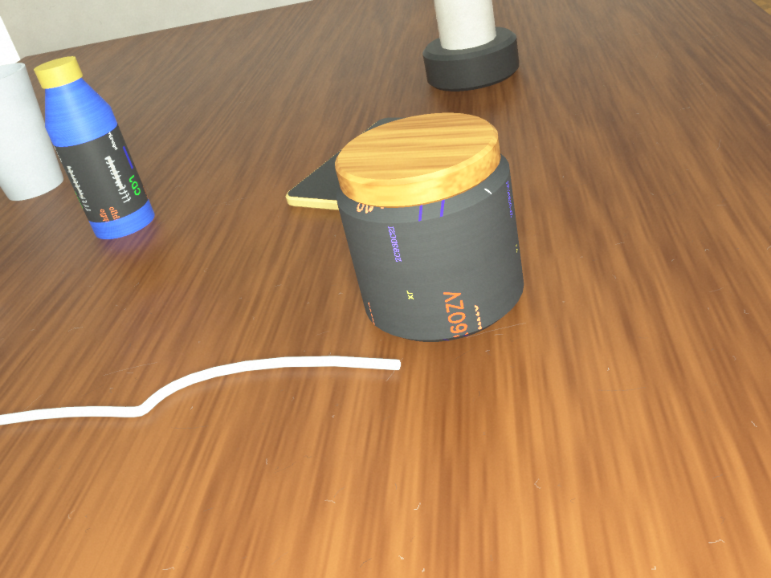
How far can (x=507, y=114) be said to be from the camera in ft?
2.11

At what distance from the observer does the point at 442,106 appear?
69.2 cm

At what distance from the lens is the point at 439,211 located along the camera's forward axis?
0.35 m

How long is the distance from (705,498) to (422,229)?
163 millimetres

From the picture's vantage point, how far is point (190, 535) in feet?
1.04

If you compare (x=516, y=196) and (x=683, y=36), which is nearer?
(x=516, y=196)

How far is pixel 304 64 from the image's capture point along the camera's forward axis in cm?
91.0

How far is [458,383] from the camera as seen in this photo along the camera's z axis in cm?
36.4

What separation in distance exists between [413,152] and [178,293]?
209 millimetres

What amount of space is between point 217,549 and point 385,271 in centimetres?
14.9

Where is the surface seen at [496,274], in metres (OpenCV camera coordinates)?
(0.056, -0.007, 0.378)

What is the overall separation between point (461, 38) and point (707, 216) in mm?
342

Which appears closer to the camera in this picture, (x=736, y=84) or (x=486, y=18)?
(x=736, y=84)

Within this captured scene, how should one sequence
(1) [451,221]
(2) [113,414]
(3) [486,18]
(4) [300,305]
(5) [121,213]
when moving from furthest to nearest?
(3) [486,18], (5) [121,213], (4) [300,305], (2) [113,414], (1) [451,221]

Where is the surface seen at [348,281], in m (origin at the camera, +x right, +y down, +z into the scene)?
(-0.023, -0.005, 0.465)

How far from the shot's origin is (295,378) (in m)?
0.39

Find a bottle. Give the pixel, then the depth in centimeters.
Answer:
(92, 152), 55.5 centimeters

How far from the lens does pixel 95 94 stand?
55.6 cm
